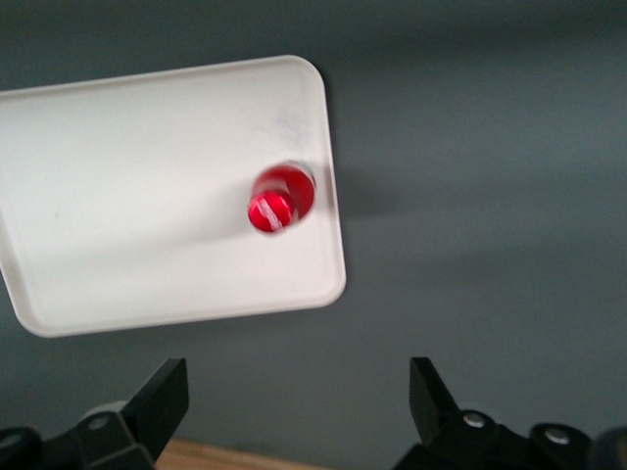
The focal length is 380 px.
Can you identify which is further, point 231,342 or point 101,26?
point 231,342

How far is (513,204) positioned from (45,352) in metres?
0.573

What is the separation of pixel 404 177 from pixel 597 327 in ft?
1.009

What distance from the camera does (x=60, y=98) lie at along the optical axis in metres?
0.382

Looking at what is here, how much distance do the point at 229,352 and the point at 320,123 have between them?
28.5 centimetres

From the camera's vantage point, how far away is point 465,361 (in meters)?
0.464

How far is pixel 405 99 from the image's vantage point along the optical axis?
1.285ft

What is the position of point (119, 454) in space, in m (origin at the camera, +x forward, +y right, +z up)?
(0.077, -0.041, -0.045)

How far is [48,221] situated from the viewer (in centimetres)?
41.1

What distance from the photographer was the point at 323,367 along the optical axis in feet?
1.510

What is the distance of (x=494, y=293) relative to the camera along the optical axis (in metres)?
0.444

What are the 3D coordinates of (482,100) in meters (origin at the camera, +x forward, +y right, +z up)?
(0.394, 0.172, 0.142)

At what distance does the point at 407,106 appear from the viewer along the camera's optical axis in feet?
1.290

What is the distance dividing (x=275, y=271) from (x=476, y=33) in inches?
12.85

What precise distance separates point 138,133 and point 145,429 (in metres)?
0.355

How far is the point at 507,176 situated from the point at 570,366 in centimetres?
26.0

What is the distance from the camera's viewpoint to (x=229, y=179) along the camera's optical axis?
40.5 centimetres

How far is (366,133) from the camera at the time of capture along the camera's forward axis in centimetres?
39.9

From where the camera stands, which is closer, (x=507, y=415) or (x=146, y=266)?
(x=146, y=266)

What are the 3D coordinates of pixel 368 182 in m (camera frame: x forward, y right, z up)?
(0.411, 0.055, 0.057)

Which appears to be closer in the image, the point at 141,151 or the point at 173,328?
the point at 141,151

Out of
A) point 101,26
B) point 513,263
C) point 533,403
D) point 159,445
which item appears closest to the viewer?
point 159,445

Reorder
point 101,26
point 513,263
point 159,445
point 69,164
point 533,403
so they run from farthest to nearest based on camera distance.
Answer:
point 533,403
point 513,263
point 69,164
point 101,26
point 159,445
